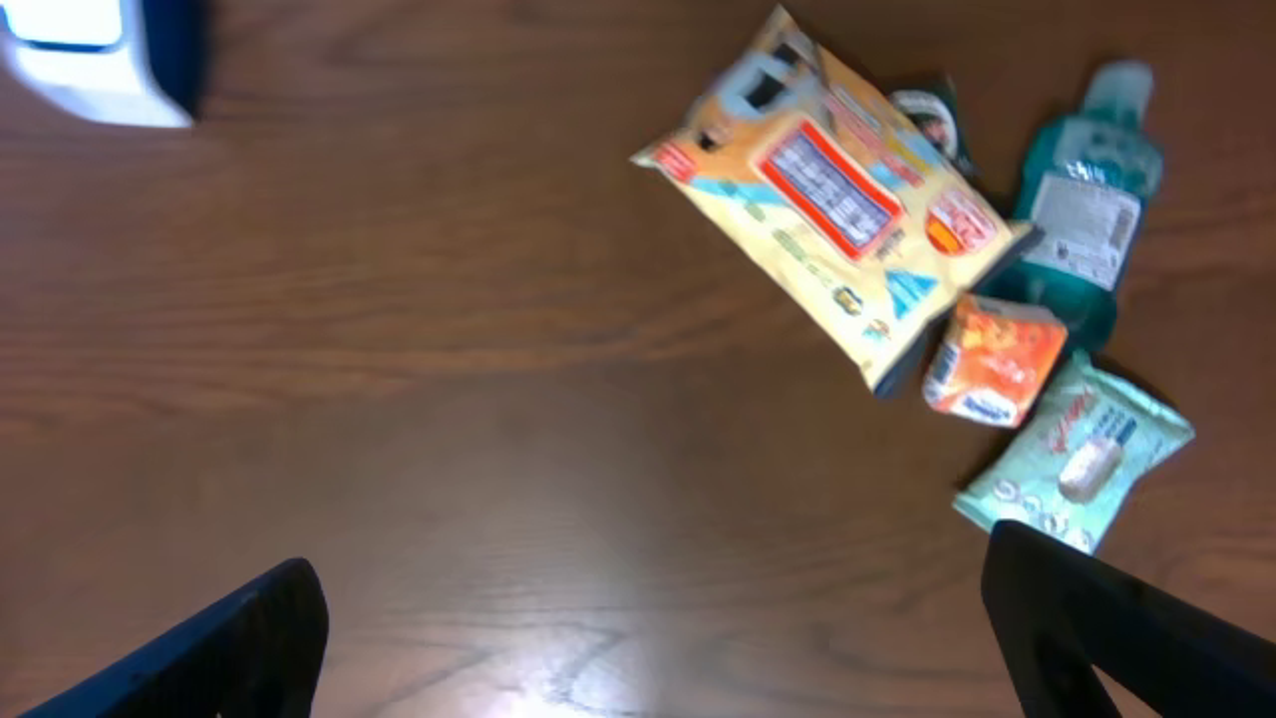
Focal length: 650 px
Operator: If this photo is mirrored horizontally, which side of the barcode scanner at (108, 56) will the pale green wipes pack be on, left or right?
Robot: left
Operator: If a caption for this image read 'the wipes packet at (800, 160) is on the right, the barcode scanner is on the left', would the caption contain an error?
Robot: no
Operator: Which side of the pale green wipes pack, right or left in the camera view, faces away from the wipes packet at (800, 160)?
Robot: right
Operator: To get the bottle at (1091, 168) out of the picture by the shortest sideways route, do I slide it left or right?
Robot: right
